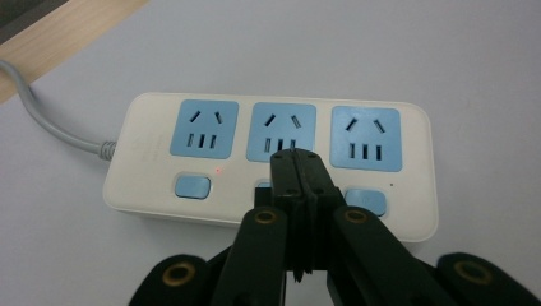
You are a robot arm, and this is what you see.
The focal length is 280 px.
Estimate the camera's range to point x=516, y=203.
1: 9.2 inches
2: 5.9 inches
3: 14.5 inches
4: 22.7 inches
2: 5.9 inches
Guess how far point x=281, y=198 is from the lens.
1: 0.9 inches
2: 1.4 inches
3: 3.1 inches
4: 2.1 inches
3: 3.1 inches
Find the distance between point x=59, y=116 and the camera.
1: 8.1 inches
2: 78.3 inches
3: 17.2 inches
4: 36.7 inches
1: 8.1 inches
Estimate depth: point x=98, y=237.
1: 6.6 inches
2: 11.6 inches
1: 6.6 inches
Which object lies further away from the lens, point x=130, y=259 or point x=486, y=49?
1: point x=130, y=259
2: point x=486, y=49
2: point x=486, y=49
